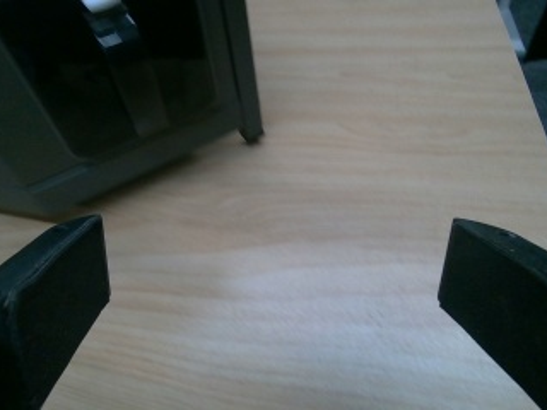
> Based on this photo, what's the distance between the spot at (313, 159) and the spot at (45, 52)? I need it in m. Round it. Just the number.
0.15
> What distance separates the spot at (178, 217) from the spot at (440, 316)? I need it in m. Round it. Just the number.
0.14
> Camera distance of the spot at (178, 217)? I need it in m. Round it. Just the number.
0.21
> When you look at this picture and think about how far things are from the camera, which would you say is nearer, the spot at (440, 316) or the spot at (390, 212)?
spot at (440, 316)
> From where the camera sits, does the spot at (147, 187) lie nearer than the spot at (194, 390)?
No
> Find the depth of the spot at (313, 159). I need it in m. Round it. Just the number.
0.23
